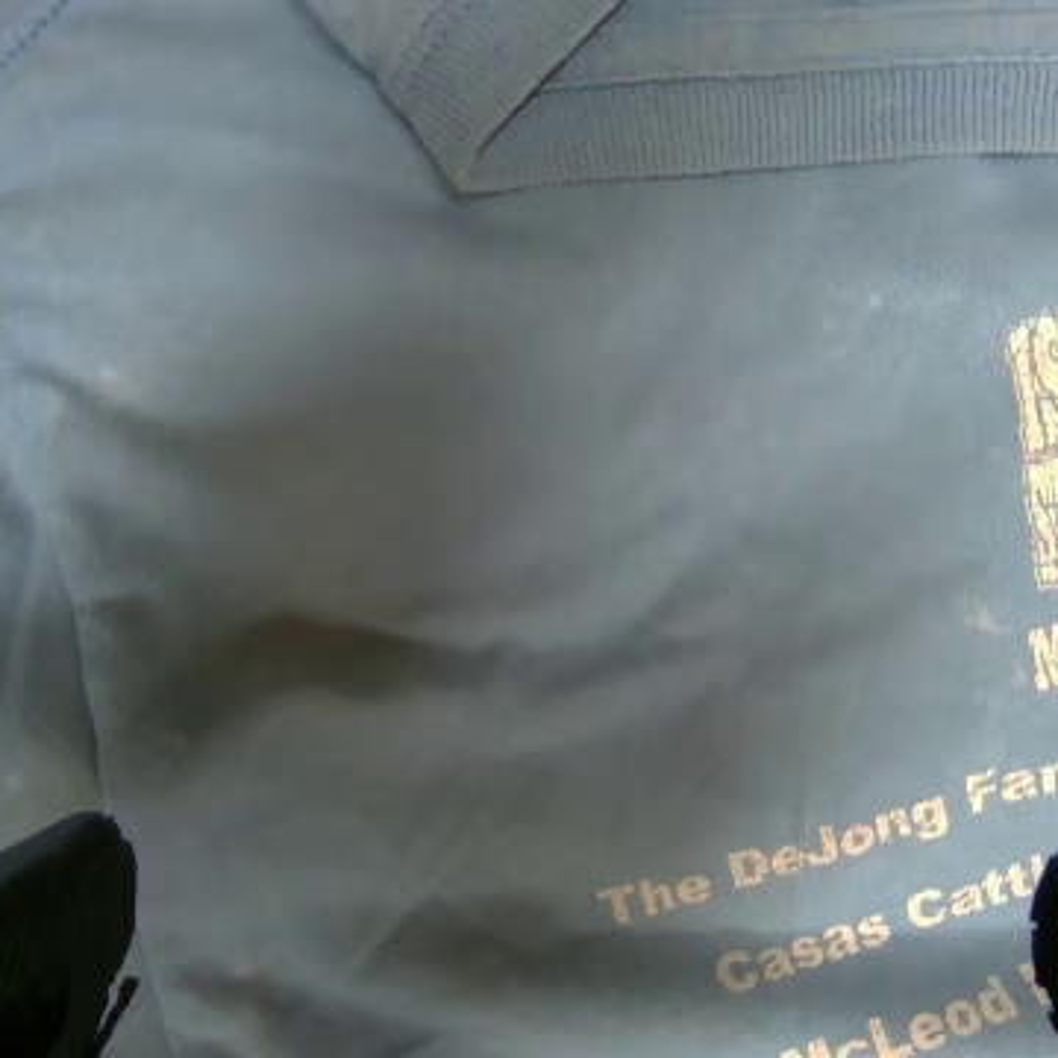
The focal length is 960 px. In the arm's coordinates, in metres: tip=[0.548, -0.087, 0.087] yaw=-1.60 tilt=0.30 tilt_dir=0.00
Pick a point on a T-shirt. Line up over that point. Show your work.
T-shirt: pixel (609, 556)
Where the gripper would land: (589, 632)
Error right in the image ≈ 0.004 m
Error up in the image ≈ 0.015 m
Image right, in the arm's axes = (cos(yaw), sin(yaw)) = (cos(-1.60), sin(-1.60)) = (-0.029, -1.000)
Image up, in the arm's axes = (-sin(yaw), cos(yaw)) = (1.000, -0.029)
Move = error right × image right + error up × image up = 0.004 × (-0.029, -1.000) + 0.015 × (1.000, -0.029) = (0.015, -0.004) m
Target = tip + move = (0.548, -0.087) + (0.015, -0.004) = (0.563, -0.091) m
Length of the move = √(0.015² + (-0.004)²) = 0.016 m
Already lined up (within 0.02 m)? 0.016 < 0.02, so yes
